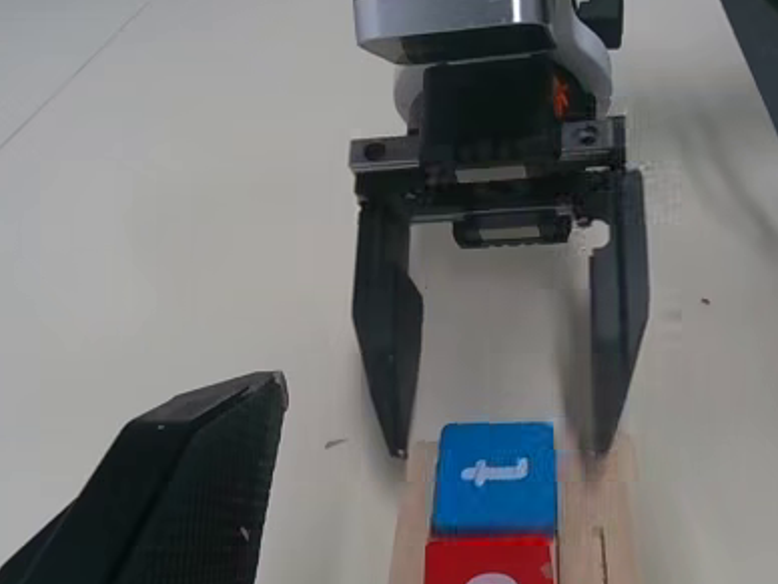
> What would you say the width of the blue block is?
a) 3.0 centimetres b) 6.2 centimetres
a
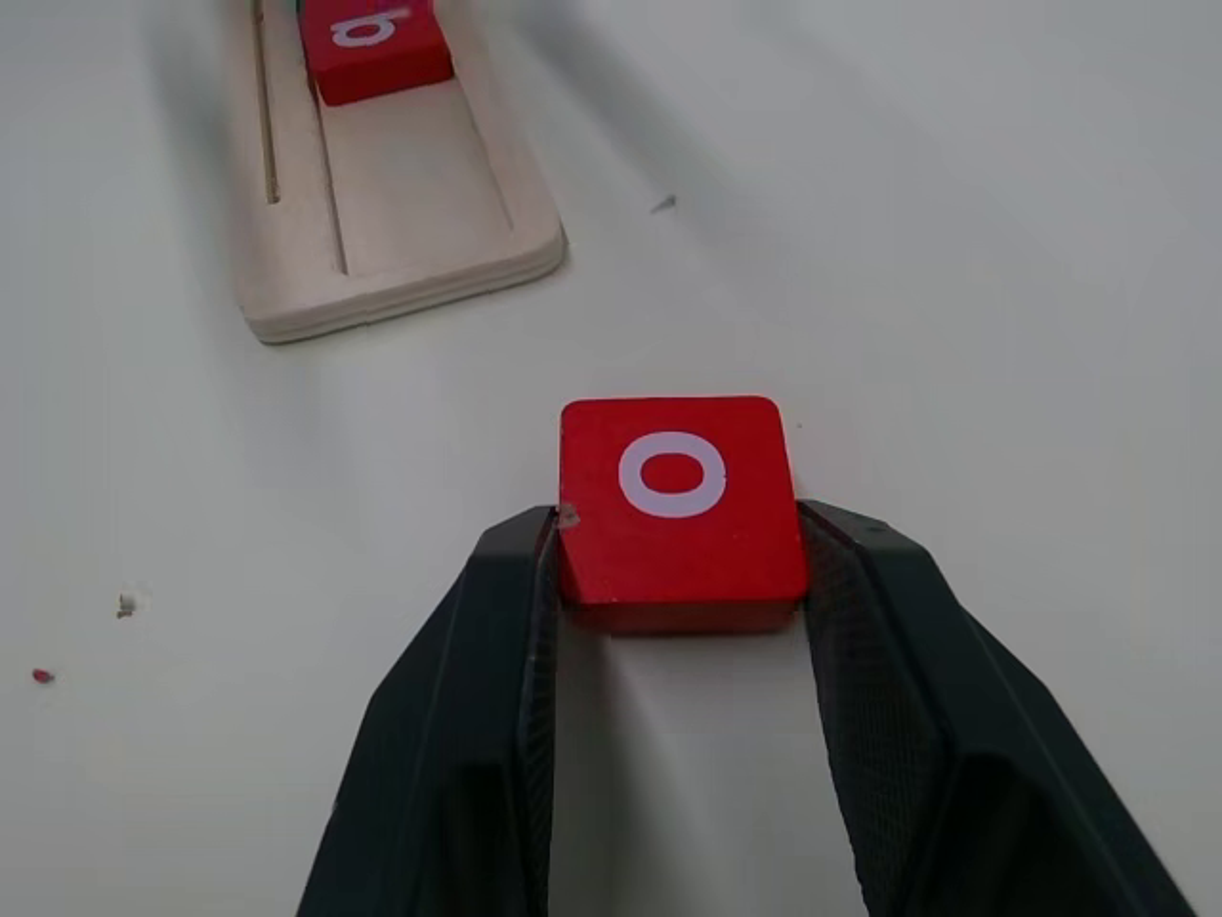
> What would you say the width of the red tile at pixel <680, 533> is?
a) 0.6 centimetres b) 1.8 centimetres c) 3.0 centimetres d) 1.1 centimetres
c
